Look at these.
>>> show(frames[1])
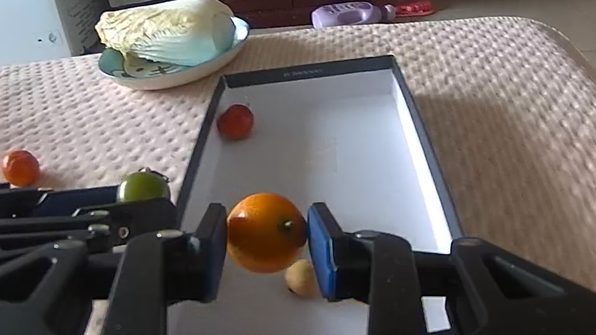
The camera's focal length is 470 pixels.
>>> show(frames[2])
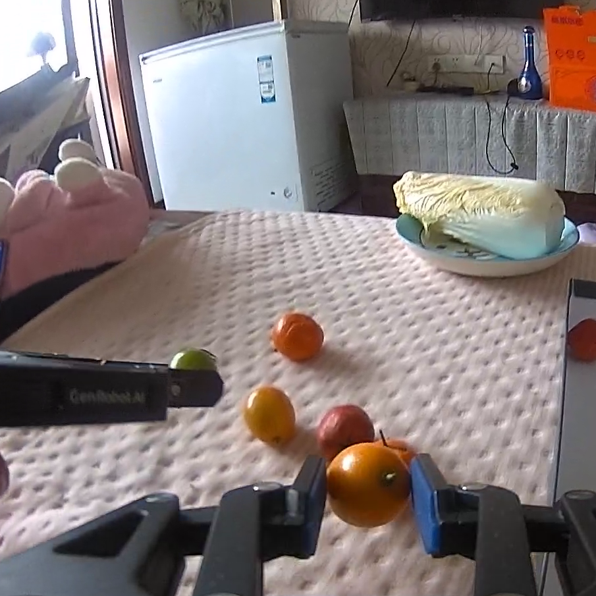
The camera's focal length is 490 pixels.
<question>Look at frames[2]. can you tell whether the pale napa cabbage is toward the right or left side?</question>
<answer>Right</answer>
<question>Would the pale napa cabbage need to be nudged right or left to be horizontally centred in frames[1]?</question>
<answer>Right</answer>
